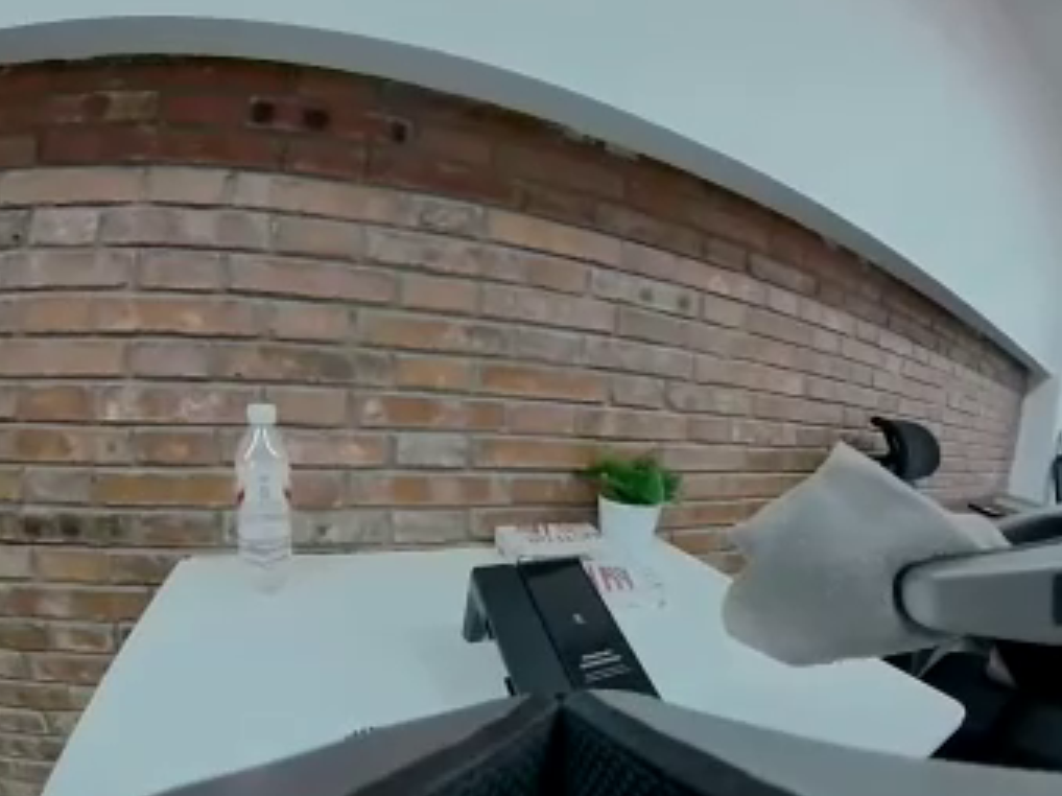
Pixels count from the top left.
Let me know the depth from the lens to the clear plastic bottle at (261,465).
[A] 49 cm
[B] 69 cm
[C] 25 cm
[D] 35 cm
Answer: A
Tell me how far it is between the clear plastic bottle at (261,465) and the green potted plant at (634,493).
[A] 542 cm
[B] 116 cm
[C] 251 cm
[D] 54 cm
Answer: D
